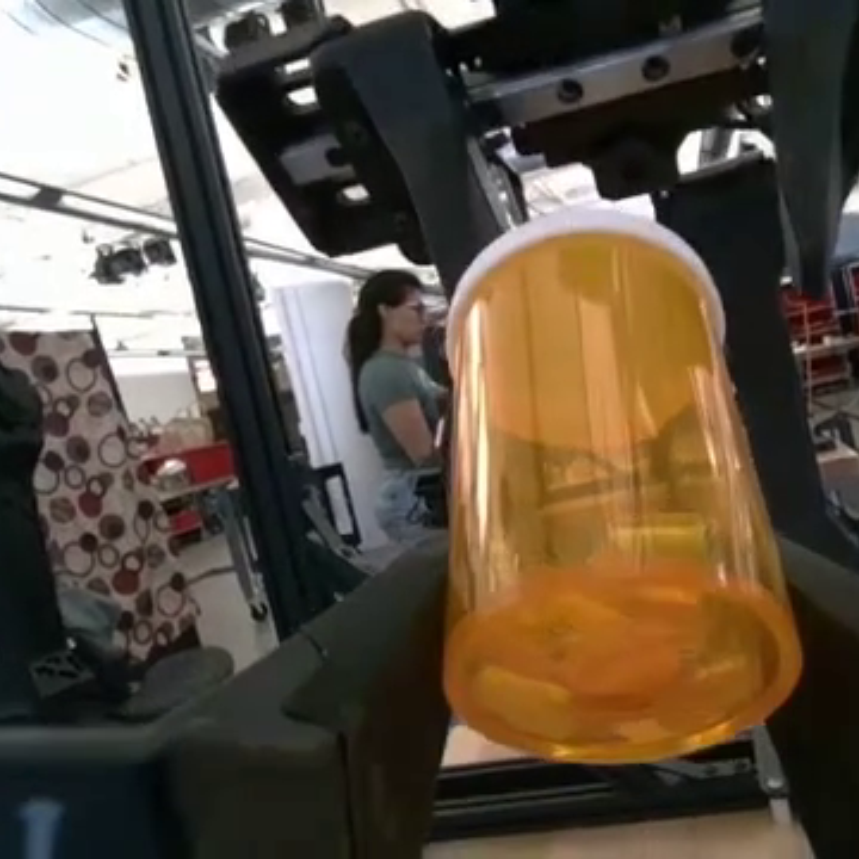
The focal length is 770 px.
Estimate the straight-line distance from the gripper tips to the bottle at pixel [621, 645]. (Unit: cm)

~2.4 cm.

